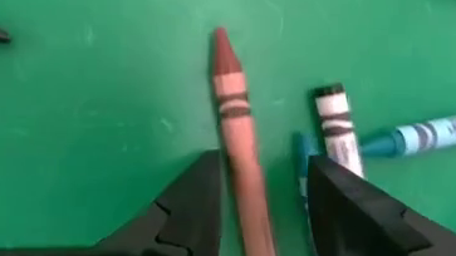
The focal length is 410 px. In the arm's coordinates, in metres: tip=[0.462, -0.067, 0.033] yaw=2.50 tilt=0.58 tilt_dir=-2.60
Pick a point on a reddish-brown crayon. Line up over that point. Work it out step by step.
Reddish-brown crayon: pixel (239, 143)
Spot straight below the gripper: (268, 171)
Offset right in the picture ~ -0.010 m
Offset up in the picture ~ 0.008 m
Picture right, in the arm's axes = (cos(yaw), sin(yaw)) = (cos(2.50), sin(2.50)) = (-0.801, 0.598)
Picture up, in the arm's axes = (-sin(yaw), cos(yaw)) = (-0.598, -0.801)
Move = offset right * picture right + offset up * picture up = -0.010 * (-0.801, 0.598) + 0.008 * (-0.598, -0.801) = (0.003, -0.012) m
New position = tip + move = (0.462, -0.067) + (0.003, -0.012) = (0.465, -0.079) m
Distance to move = sqrt(0.003**2 + (-0.012)**2) = 0.012 m
Lined up already (within 0.02 m)? 0.012 < 0.02, so yes
